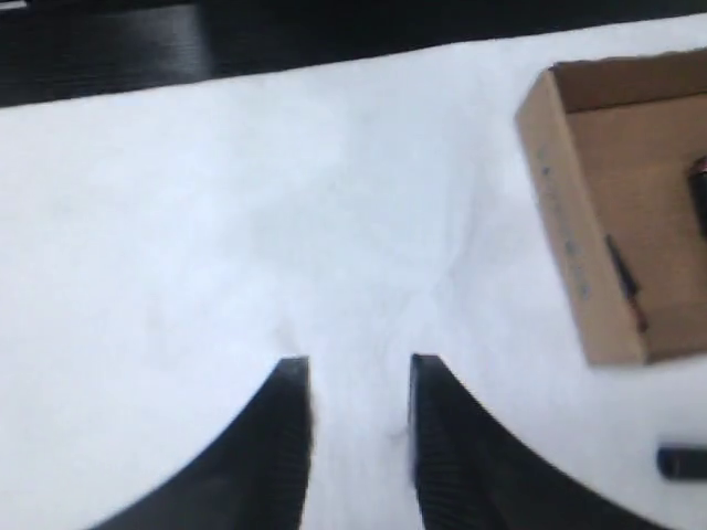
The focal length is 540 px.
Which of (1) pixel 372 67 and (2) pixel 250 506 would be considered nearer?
(2) pixel 250 506

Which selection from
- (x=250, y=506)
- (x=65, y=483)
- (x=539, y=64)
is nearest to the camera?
(x=250, y=506)

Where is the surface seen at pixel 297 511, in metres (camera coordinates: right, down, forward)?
(-0.010, 0.049, 0.100)

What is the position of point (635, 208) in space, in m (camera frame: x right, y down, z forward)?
(0.163, -0.019, 0.319)

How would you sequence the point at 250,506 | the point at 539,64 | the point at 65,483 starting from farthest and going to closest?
the point at 539,64 → the point at 65,483 → the point at 250,506

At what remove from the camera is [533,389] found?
0.28m

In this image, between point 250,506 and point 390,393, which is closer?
point 250,506

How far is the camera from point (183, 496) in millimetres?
68

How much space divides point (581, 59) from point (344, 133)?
0.522ft

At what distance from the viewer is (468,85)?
33.4cm

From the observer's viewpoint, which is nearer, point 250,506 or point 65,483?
point 250,506

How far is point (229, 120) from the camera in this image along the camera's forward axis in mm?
316

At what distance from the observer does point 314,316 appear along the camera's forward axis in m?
0.29

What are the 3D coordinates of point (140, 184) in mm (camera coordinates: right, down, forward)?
(-118, -31, 302)

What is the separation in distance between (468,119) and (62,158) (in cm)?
23.2

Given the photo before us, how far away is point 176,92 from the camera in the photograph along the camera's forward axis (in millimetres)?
319

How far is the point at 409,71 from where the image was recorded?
33.3 cm

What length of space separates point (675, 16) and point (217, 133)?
1.015 feet

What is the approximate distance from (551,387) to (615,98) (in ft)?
0.59

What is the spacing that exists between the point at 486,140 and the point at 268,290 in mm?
154

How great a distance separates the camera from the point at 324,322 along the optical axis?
28.7 centimetres

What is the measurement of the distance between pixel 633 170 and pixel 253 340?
24.0 centimetres

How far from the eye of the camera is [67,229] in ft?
0.96
